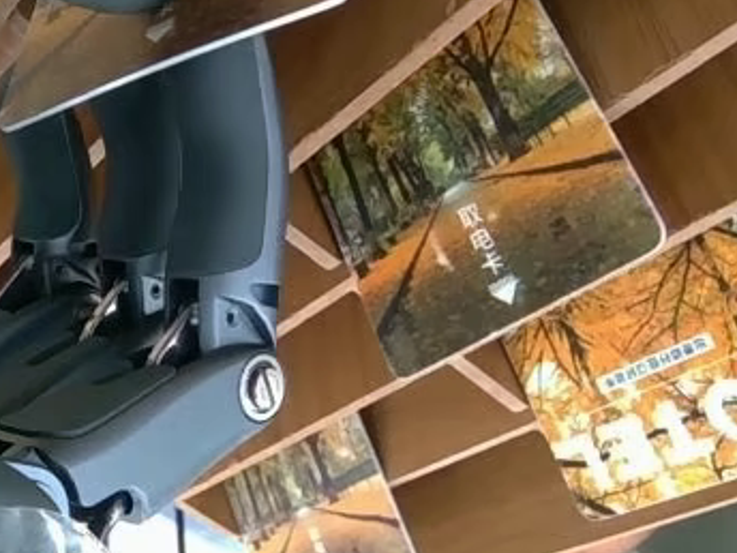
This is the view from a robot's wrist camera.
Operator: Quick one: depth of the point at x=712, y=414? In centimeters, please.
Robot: 21.6 cm
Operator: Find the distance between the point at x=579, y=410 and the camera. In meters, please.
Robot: 0.224 m
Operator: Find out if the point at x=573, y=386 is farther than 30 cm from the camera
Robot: no
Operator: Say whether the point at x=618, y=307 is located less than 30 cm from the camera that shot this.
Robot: yes
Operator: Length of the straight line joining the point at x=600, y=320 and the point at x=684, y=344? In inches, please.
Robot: 0.7 in
